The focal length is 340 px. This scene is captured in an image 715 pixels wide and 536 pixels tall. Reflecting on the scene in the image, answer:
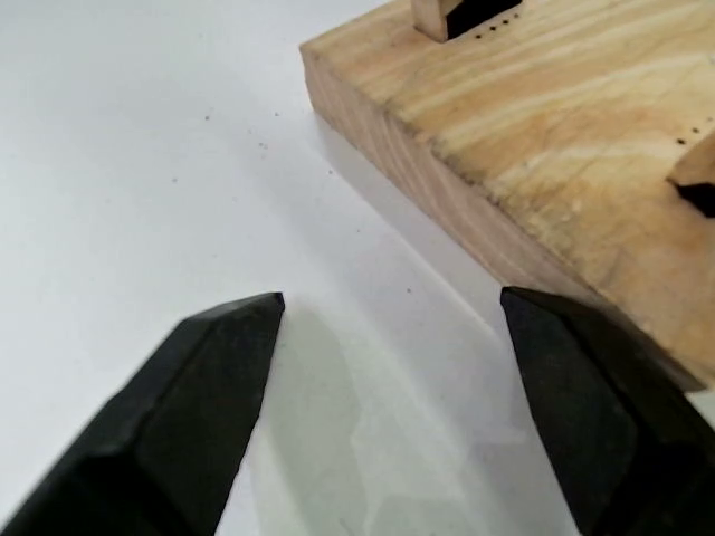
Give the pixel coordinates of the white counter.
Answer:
[135, 135]

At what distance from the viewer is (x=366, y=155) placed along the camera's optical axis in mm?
137

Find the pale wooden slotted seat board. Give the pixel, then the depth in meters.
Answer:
(535, 123), 0.095 meters

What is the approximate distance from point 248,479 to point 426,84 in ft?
0.423

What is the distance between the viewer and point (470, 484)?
84 mm

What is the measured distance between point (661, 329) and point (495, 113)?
0.071 metres

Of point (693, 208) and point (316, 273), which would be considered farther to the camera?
point (316, 273)

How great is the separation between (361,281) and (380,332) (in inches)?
0.74

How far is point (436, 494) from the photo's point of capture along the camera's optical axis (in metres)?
0.084

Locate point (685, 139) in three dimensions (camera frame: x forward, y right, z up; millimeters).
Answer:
(85, 80, 38)

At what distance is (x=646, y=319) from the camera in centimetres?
6.9

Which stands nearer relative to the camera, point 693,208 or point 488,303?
point 693,208

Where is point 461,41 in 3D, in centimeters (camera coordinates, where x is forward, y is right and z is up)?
(11.9, 3.1, 8.6)

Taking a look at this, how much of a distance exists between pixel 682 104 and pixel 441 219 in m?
0.071

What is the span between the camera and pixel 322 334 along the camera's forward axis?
105 millimetres

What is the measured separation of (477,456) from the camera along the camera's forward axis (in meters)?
0.087

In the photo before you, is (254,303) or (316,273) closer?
(254,303)

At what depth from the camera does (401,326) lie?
0.105 metres

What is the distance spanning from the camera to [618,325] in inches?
2.85
